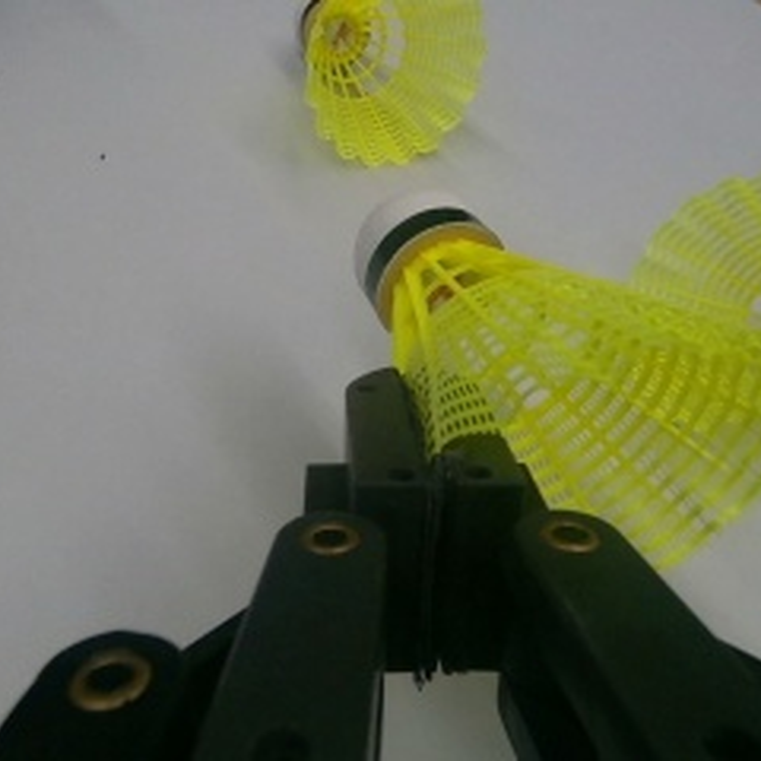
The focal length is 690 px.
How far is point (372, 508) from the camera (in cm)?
7.7
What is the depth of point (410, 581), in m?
0.078
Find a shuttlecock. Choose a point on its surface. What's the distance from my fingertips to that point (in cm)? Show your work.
Where the fingertips would meet: at (402, 420), depth ≈ 11.2 cm
Shuttlecock: at (391, 52), depth ≈ 25.3 cm
Ahead = object depth - fingertip depth = 25.3 - 11.2 = 14.1 cm
Right of the fingertips ≈ 0.7 cm
Down from the fingertips ≈ -12.7 cm
Straight-line distance = sqrt(ahead^2 + right^2 + down^2) = sqrt(14.1^2 + 0.7^2 + (-12.7)^2) = 19.0 cm
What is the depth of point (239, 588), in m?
0.146
